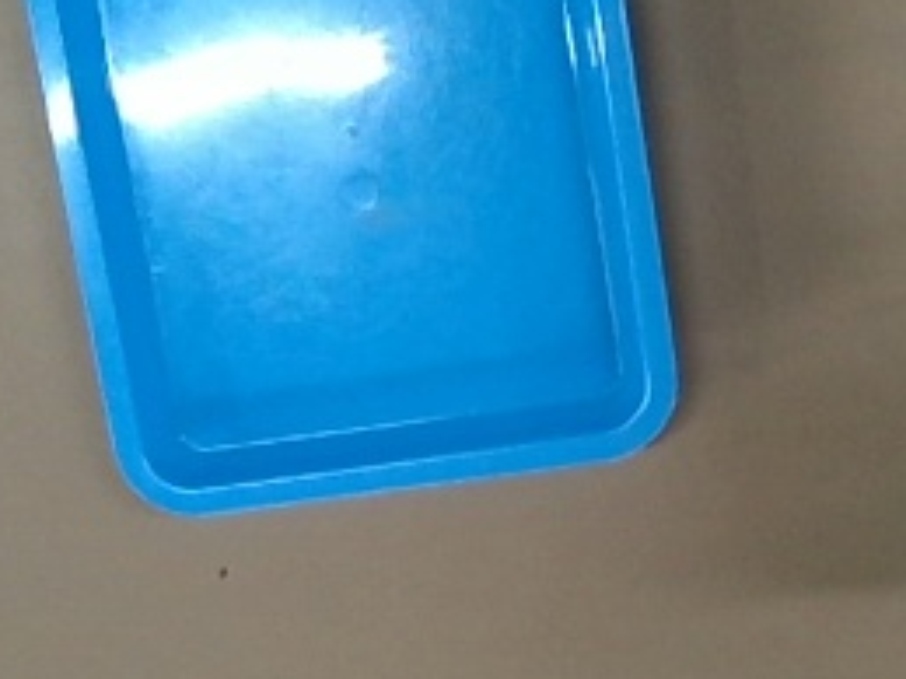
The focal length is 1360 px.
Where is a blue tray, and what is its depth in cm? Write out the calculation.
Location: (344, 110)
Edges: (59, 158), (633, 74)
Size in the image = sqrt((633 - 59)^2 + (158 - 74)^2) = 580 px
Actual size: about 26.2 cm
Depth = focal length * actual size / size in the image = 1360 * 26.2 / 580 = 61.4 cm
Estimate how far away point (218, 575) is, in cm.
67.1
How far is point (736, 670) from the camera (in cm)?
66.1
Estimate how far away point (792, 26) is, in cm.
61.3
